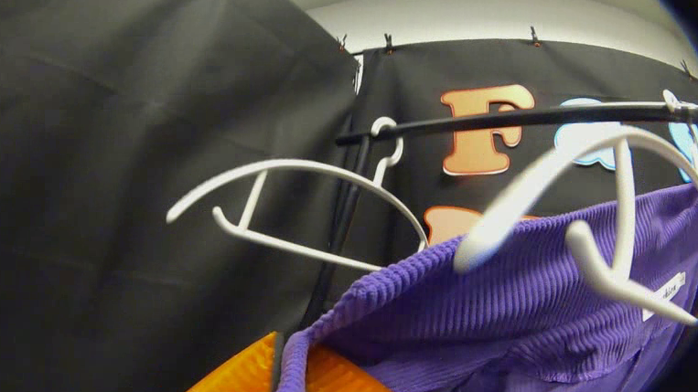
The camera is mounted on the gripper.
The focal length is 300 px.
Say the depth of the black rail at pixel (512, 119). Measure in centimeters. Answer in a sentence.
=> The camera depth at the black rail at pixel (512, 119) is 24.1 cm.
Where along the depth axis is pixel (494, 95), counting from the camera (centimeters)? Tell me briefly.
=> Pixel (494, 95) sits 73.5 cm from the camera.
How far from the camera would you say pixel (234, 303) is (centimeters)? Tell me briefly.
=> Pixel (234, 303) has a depth from the camera of 57.6 cm.
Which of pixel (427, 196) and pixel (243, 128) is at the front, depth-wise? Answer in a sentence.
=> Between pixel (427, 196) and pixel (243, 128), the one closer to the camera is pixel (243, 128).
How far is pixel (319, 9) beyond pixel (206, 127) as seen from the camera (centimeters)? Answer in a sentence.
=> From the viewpoint, pixel (319, 9) is farther than pixel (206, 127) by approximately 166.0 cm.
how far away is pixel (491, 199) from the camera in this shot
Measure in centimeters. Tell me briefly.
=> The distance between the lens and pixel (491, 199) is 66.6 cm.
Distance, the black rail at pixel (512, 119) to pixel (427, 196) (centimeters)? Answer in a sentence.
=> Taking depth into account, the black rail at pixel (512, 119) and pixel (427, 196) are 52.7 cm apart.
